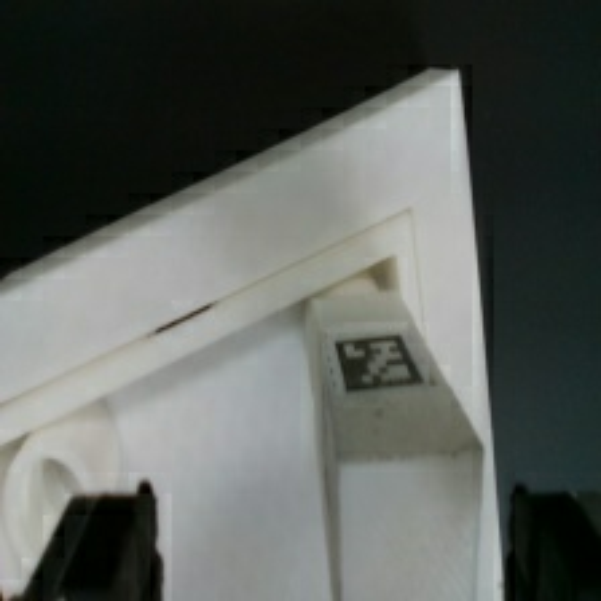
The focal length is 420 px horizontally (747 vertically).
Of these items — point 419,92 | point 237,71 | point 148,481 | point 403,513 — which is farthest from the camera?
point 148,481

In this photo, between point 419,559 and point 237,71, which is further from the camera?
point 237,71

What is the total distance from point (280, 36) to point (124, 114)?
60 millimetres

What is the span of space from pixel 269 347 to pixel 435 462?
9.6cm

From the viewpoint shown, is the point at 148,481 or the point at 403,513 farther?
the point at 148,481

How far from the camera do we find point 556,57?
164 mm

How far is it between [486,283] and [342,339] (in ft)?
0.276

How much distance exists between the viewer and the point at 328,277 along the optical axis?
143mm

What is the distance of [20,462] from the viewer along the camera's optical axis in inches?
5.88

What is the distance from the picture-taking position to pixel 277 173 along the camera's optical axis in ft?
0.447

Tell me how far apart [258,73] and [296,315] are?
55mm

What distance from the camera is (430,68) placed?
16.2 centimetres

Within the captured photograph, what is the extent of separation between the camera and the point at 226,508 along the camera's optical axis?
18.4 centimetres

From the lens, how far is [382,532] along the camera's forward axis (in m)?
0.089

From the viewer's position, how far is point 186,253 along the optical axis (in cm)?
13.9

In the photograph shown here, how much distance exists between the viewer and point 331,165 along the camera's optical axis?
137 millimetres

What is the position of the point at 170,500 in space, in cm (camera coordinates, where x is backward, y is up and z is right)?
(-18.1, -4.9, -5.7)

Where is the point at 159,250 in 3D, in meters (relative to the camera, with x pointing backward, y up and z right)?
(-0.138, 0.008, -0.047)

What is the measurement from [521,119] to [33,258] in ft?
0.629

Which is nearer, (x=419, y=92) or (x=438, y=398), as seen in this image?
(x=438, y=398)

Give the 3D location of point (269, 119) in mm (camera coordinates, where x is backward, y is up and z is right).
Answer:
(-161, 38, -13)

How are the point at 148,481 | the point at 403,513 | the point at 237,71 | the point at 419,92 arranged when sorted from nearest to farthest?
the point at 403,513
the point at 419,92
the point at 237,71
the point at 148,481

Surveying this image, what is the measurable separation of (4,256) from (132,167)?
5.3cm
